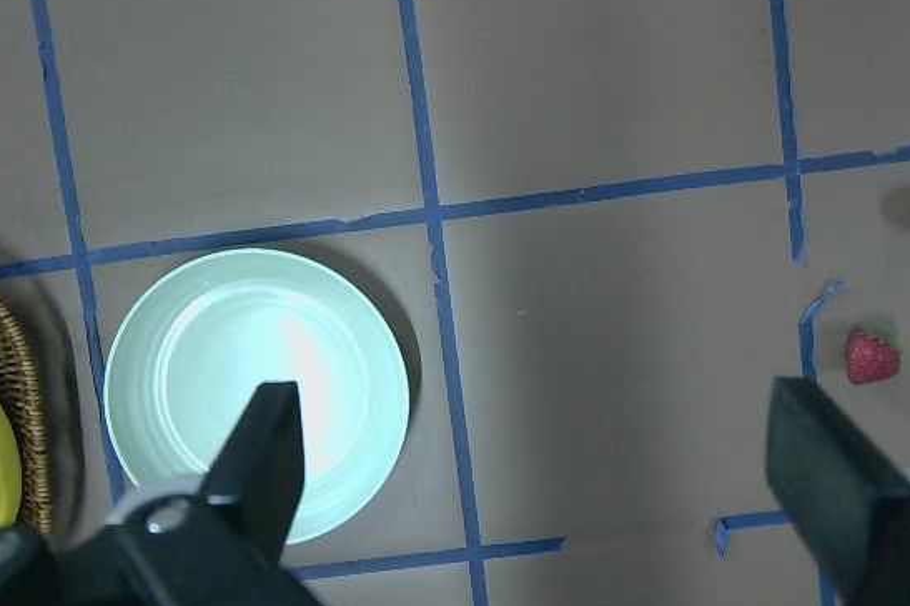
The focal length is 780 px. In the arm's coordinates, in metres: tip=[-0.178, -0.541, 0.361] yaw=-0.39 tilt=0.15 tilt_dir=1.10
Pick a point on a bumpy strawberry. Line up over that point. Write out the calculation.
Bumpy strawberry: pixel (872, 352)
Spot straight below the gripper: (501, 239)
Gap right in the image: about 0.235 m
Gap up in the image: about -0.073 m
Image right, in the arm's axes = (cos(yaw), sin(yaw)) = (cos(-0.39), sin(-0.39)) = (0.925, -0.380)
Image up, in the arm's axes = (-sin(yaw), cos(yaw)) = (0.380, 0.925)
Move = gap right * image right + gap up * image up = 0.235 * (0.925, -0.380) + (-0.073) * (0.380, 0.925) = (0.190, -0.157) m
Goal = tip + move = (-0.178, -0.541) + (0.190, -0.157) = (0.012, -0.698) m
Distance to move = sqrt(0.190^2 + (-0.157)^2) = 0.246 m
Lined up already (within 0.02 m)? 0.246 >= 0.02, so no
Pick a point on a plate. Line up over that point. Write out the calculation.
Plate: pixel (240, 318)
Spot straight below the gripper: (501, 239)
Gap right in the image: about -0.175 m
Gap up in the image: about -0.051 m
Image right, in the arm's axes = (cos(yaw), sin(yaw)) = (cos(-0.39), sin(-0.39)) = (0.925, -0.380)
Image up, in the arm's axes = (-sin(yaw), cos(yaw)) = (0.380, 0.925)
Move = gap right * image right + gap up * image up = -0.175 * (0.925, -0.380) + (-0.051) * (0.380, 0.925) = (-0.181, 0.019) m
Goal = tip + move = (-0.178, -0.541) + (-0.181, 0.019) = (-0.359, -0.522) m
Distance to move = sqrt((-0.181)^2 + 0.019^2) = 0.182 m
Lined up already (within 0.02 m)? 0.182 >= 0.02, so no
